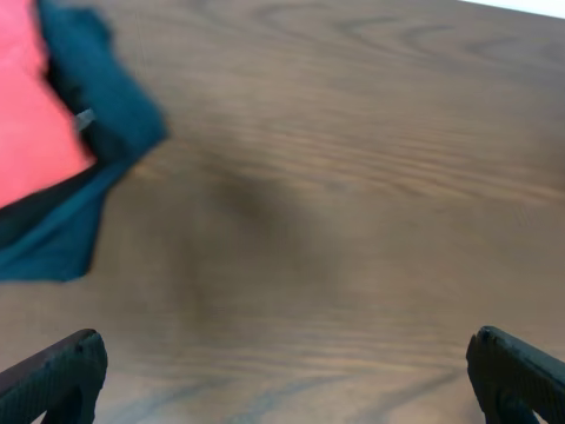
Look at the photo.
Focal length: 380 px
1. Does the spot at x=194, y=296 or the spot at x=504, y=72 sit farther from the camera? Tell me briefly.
The spot at x=504, y=72, by depth.
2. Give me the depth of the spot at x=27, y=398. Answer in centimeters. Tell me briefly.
About 6.8 cm.
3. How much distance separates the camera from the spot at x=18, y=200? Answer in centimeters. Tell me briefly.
About 27.1 cm from the camera.
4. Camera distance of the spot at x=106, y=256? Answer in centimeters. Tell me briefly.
Looks like 33.6 cm.
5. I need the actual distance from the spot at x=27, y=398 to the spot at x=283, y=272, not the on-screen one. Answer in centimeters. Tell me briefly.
Close to 29.4 cm.
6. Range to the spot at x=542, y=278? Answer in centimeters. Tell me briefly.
I'd say 40.5 cm.
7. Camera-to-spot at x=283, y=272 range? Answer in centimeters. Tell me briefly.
Its depth is about 35.8 cm.
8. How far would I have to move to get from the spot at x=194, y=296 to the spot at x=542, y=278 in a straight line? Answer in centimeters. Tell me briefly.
The distance is about 36.4 cm.
